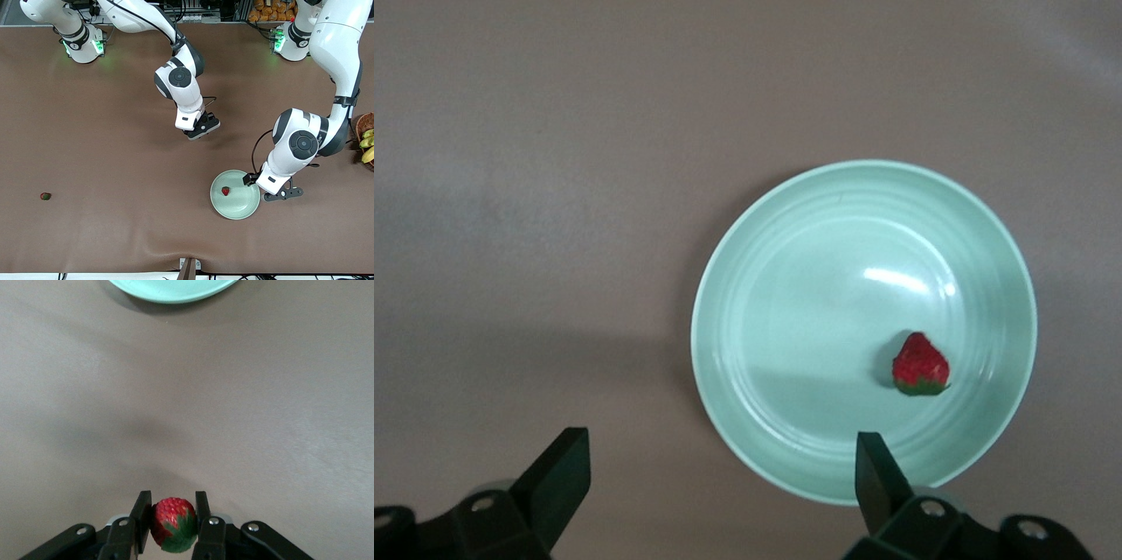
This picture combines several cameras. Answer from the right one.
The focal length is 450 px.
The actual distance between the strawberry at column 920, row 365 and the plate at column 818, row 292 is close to 7.0 cm.
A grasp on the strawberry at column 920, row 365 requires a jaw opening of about 3.1 cm.
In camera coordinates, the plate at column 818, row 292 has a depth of 27.2 cm.
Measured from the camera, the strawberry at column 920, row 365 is 25.2 cm away.
